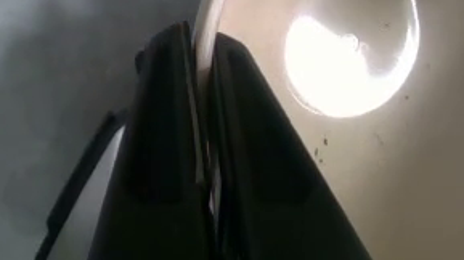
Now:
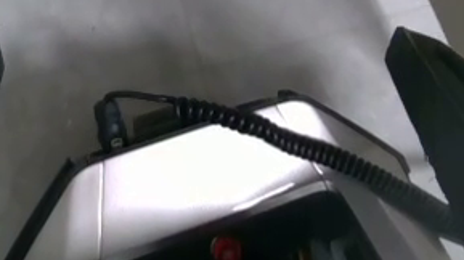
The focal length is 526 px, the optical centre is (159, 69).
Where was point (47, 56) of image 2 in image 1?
[85, 3]
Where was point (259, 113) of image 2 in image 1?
hidden
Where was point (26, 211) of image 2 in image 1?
[70, 162]
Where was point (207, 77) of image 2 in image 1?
hidden
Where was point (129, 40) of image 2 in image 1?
out of view
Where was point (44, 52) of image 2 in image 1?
out of view
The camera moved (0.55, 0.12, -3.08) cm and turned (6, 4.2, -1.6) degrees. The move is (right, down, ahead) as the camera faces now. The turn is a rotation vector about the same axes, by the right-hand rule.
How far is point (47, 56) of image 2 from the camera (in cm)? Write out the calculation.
Same point in image 1: (85, 3)
Lens distortion: small
With the camera's turn undone = (85, 3) rotated by (-6, -4.2, 1.6) degrees = (47, 55)
Parallax in y = 55 - 56 = -1 px, too small to triangulate
Depth by eye ≈ 68.1 cm
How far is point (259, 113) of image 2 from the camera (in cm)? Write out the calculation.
Same point in image 1: hidden, so can't triangulate
Depth by eye ≈ 47.7 cm
